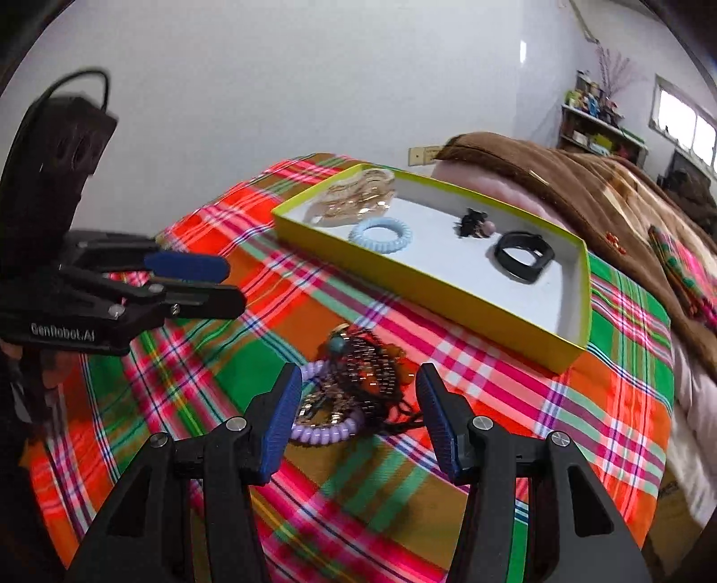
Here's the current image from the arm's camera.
How much farther into the scene does the spot at pixel 190,93 lie than the box at 430,283 (centimetres)? 35.8 cm
From the camera's point of view, which is nearer: the spot at pixel 428,222 or the spot at pixel 359,137? the spot at pixel 428,222
Which one is closer to the lens, the spot at pixel 188,270 or the spot at pixel 333,96, in this image? the spot at pixel 188,270
what's the real distance the box at 430,283 to the spot at pixel 233,212
(in centimetres) 25.6 cm
